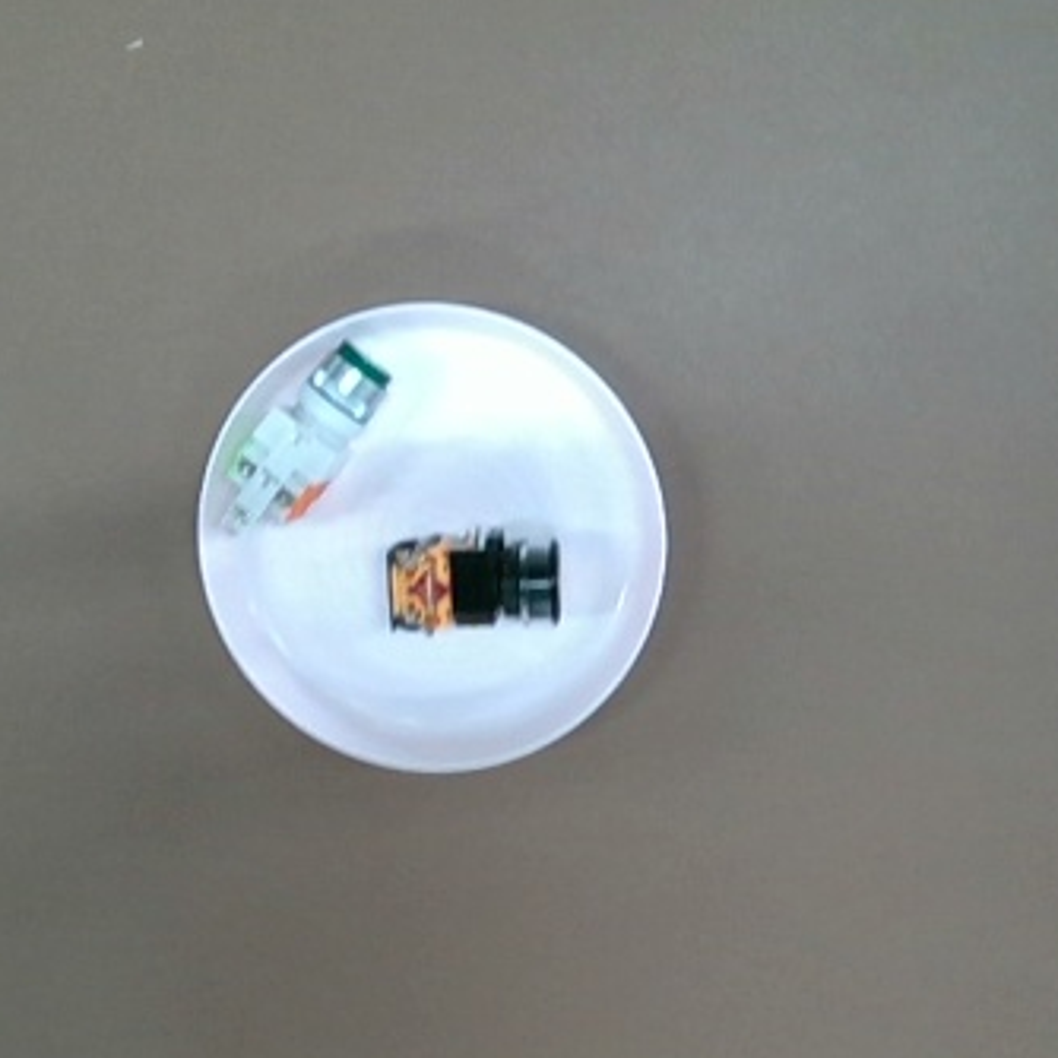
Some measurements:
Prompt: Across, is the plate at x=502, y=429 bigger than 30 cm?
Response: No.

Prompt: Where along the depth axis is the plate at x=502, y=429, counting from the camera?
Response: 48.6 cm.

